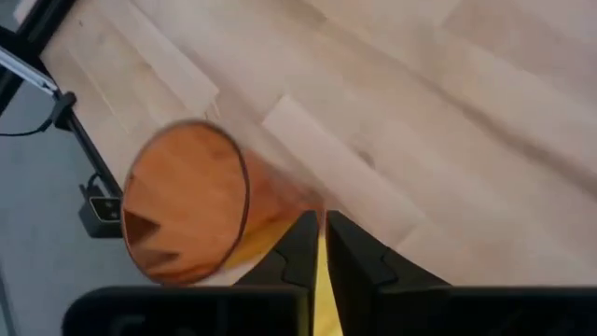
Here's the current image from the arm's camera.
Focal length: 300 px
- What depth would a depth sensor at the camera report for the point at x=210, y=53 in millimeters?
= 389
- Compute the norm of the vector from the point at x=545, y=116 to the point at x=58, y=162. Report lengths in millimeters.
= 636
- Give an estimate of the distance between the point at x=416, y=238 and the point at x=14, y=158. Report lengths in millimeters.
= 684
- Say the depth of the point at x=14, y=158. Report lengths in millimeters.
= 544
- How far from the camera would you say the point at x=416, y=238 is in millimeters?
= 257
